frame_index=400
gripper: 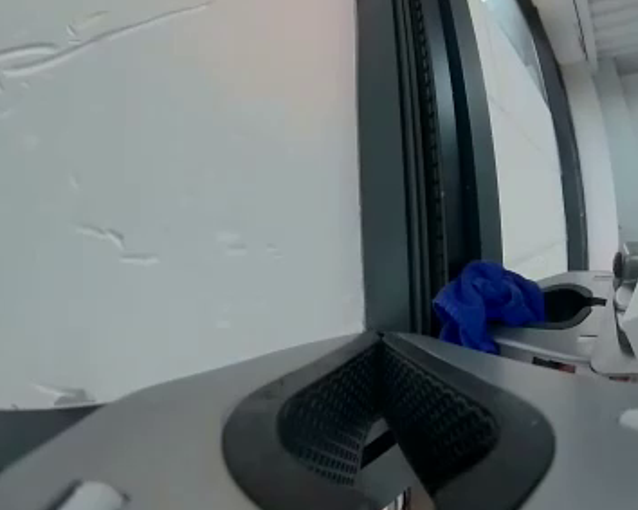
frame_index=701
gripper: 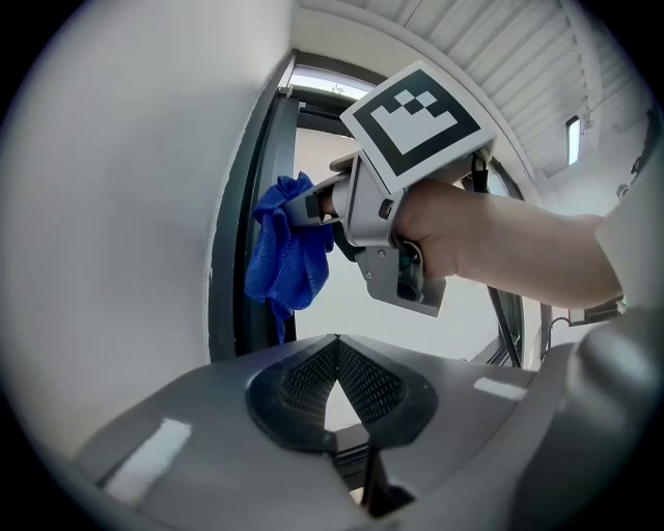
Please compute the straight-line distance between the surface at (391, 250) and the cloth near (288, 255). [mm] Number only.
93

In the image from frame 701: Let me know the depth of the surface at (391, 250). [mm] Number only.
121

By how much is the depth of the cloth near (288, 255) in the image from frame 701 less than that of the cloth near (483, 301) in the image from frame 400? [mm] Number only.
23

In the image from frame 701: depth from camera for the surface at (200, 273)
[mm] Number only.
135

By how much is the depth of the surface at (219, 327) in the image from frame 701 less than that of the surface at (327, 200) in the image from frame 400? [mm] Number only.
96

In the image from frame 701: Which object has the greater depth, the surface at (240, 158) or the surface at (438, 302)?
surface at (240, 158)

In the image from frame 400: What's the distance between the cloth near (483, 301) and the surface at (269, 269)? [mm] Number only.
156

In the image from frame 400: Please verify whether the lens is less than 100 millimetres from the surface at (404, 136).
No

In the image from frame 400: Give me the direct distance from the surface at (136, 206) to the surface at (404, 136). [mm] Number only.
202

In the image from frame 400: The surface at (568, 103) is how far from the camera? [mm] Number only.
1628

